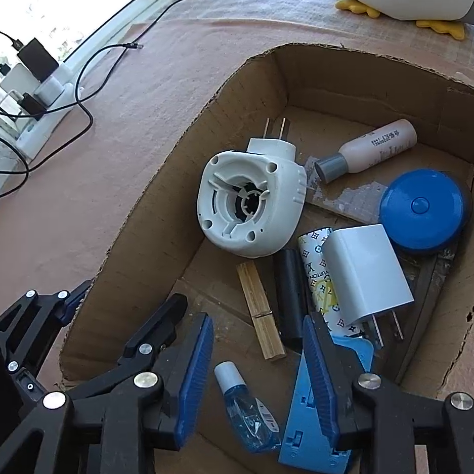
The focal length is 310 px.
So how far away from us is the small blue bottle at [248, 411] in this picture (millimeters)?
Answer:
Roughly 137 millimeters
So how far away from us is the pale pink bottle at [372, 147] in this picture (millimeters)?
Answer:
Roughly 176 millimeters
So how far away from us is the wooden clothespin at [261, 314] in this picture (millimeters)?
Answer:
Roughly 168 millimeters
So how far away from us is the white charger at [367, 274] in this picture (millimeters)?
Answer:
Roughly 143 millimeters
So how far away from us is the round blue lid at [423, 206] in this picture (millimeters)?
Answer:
Roughly 152 millimeters
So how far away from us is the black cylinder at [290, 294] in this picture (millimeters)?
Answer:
Roughly 169 millimeters
